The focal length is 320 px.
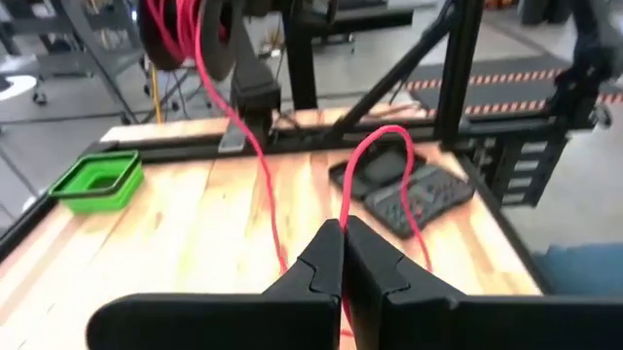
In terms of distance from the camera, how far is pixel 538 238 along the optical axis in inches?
52.94

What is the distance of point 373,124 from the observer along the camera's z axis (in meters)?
0.659

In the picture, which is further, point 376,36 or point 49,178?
point 376,36

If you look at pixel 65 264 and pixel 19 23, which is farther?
pixel 19 23

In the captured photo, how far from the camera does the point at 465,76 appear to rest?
539 mm

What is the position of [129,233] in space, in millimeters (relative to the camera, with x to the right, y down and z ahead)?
(-292, 88, 496)

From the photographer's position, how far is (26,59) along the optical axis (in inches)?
101.93

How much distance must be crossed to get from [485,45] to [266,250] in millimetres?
3622

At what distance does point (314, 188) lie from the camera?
54.7cm

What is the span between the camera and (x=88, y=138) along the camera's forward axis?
2303 millimetres

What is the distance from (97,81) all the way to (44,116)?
81.1 cm

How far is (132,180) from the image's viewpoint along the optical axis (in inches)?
22.40

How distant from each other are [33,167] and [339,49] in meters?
3.021

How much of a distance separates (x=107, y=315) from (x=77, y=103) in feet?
11.912

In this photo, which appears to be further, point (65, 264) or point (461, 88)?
point (461, 88)

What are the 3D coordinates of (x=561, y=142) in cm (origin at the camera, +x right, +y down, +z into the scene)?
(48.4, -7.0, 61.2)

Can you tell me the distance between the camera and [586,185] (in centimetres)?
157.6
